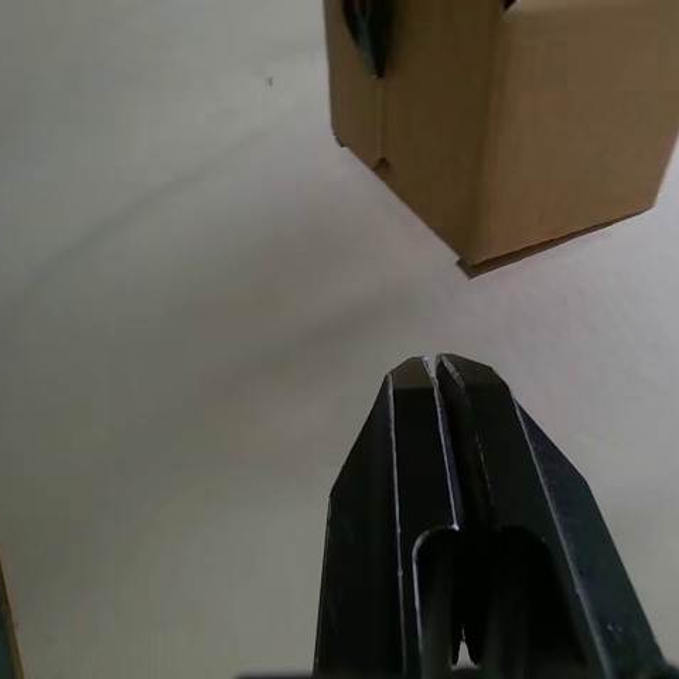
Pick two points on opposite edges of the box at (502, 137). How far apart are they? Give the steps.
Actual size: about 13.3 cm
Opposite edges: (335, 137), (676, 137)
Size in the image = 676 - 335 = 341 px
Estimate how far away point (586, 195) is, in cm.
19.7
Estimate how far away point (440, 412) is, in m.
0.074
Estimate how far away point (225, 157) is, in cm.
23.8
